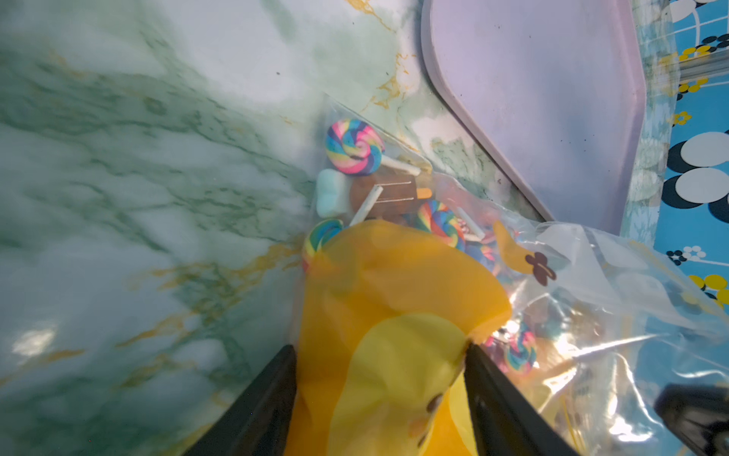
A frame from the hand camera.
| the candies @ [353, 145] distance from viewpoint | 10.8 cm |
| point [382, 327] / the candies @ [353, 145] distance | 6.8 cm |
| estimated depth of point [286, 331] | 11.0 cm |
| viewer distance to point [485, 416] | 6.8 cm |
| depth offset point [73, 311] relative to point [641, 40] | -30.7 cm |
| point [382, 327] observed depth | 7.8 cm |
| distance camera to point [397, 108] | 13.3 cm |
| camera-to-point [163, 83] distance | 8.1 cm |
